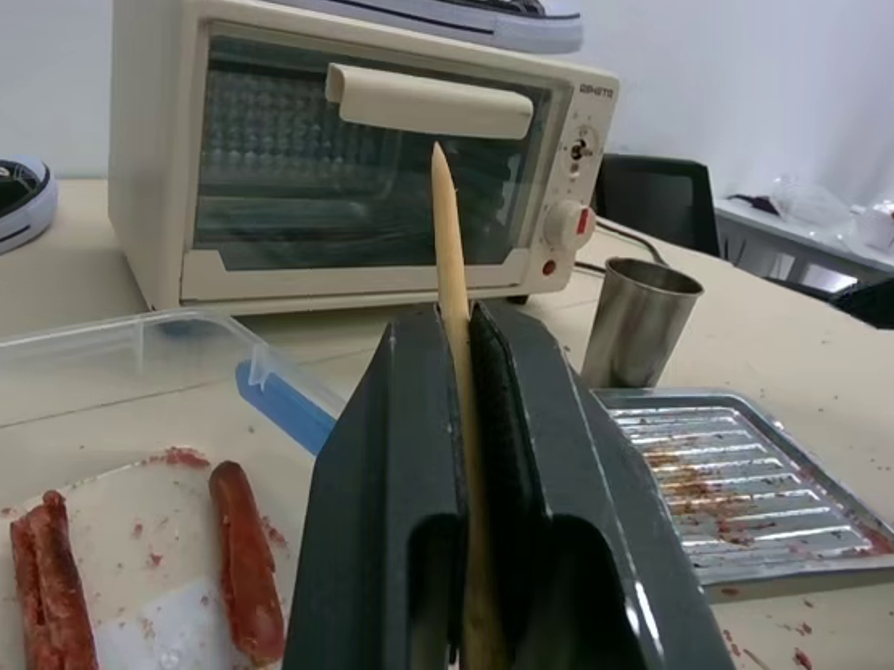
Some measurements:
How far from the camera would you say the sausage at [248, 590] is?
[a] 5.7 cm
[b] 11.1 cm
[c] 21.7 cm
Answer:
[c] 21.7 cm
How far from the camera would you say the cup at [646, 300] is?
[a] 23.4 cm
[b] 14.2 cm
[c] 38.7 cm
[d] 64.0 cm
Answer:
[c] 38.7 cm
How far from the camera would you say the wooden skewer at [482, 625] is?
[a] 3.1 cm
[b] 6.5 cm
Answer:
[b] 6.5 cm
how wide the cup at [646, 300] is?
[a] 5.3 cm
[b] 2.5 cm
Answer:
[a] 5.3 cm
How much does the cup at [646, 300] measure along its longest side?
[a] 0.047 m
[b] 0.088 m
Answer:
[b] 0.088 m
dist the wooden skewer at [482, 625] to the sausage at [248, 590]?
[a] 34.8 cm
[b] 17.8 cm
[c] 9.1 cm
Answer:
[b] 17.8 cm
